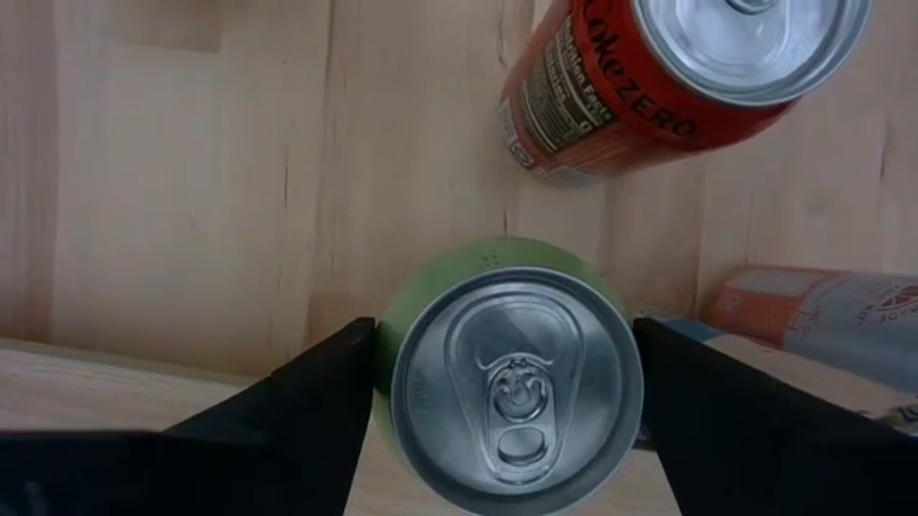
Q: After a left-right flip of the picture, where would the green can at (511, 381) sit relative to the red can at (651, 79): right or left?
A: right
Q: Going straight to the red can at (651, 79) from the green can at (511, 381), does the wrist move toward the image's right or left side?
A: right
